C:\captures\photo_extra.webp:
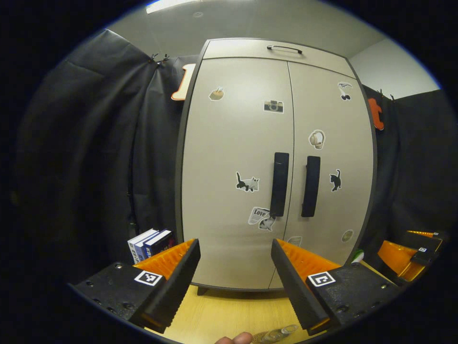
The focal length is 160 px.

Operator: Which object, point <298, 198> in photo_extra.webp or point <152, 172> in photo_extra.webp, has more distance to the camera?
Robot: Point <152, 172> in photo_extra.webp
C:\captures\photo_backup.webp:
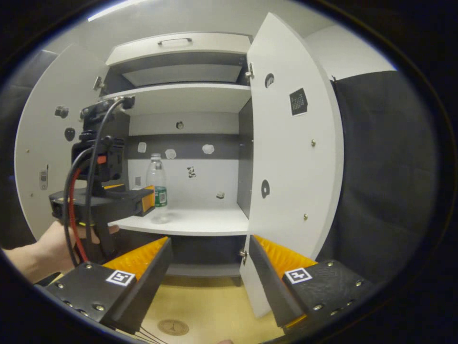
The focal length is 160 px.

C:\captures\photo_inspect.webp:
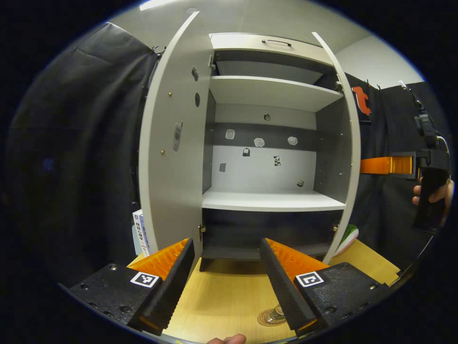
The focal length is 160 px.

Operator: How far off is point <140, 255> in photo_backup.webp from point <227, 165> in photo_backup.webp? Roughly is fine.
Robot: 583 mm
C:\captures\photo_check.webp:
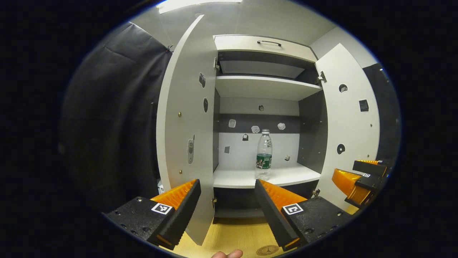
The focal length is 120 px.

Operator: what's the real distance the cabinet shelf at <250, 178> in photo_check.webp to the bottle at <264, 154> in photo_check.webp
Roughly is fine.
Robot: 135 mm
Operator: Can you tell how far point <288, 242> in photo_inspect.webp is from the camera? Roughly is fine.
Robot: 474 mm
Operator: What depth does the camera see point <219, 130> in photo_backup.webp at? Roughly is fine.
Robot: 640 mm
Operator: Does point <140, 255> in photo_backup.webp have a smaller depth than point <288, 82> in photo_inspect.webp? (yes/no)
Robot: Yes
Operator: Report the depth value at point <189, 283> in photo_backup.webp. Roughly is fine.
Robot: 439 mm
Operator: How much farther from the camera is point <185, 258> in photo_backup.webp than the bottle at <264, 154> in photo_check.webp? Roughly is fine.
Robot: 115 mm
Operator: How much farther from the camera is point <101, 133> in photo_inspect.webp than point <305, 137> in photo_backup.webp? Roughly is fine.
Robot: 290 mm
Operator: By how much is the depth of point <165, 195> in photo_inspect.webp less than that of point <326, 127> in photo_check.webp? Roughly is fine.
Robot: 152 mm
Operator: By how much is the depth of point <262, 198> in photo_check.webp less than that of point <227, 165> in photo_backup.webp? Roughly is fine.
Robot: 558 mm
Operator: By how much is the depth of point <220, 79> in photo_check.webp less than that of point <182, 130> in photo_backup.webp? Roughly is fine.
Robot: 205 mm
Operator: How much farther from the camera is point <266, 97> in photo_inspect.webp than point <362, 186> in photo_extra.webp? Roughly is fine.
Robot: 270 mm
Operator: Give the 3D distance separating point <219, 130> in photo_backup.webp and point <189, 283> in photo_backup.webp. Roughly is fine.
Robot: 755 mm
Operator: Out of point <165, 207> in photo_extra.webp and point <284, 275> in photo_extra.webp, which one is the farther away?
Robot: Point <165, 207> in photo_extra.webp
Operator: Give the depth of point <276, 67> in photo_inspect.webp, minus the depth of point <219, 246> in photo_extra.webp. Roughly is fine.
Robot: 174 mm
